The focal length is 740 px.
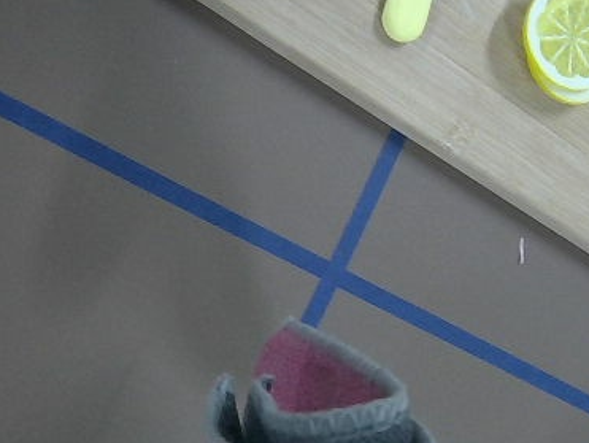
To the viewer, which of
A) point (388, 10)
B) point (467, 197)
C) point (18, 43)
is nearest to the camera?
point (18, 43)

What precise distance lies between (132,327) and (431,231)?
0.16 metres

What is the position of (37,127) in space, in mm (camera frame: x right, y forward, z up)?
(-116, 343, 42)

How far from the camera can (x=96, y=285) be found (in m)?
0.35

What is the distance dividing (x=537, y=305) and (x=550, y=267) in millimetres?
23

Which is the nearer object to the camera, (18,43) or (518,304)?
(18,43)

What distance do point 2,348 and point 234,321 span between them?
10.7cm

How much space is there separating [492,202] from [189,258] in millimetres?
168

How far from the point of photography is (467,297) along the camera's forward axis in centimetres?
40.0

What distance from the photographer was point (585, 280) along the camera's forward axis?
42.0 centimetres

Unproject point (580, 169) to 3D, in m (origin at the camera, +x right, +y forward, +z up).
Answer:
(0.157, 0.403, 0.029)

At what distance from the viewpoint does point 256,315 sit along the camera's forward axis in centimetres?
36.9

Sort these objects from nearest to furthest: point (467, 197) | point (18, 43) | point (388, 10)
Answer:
point (18, 43) → point (388, 10) → point (467, 197)

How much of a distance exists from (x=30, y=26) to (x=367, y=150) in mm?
168

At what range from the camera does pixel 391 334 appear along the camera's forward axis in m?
0.39

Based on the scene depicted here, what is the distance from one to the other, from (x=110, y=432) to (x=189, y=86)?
17.0 cm

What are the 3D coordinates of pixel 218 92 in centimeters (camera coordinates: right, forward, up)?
(-3.7, 36.4, 6.2)

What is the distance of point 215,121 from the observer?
0.36 metres

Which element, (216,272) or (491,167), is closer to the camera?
(216,272)

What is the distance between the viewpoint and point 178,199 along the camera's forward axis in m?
0.36

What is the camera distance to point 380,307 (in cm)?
38.6

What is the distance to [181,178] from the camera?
0.36 metres

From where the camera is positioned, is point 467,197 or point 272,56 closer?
point 272,56
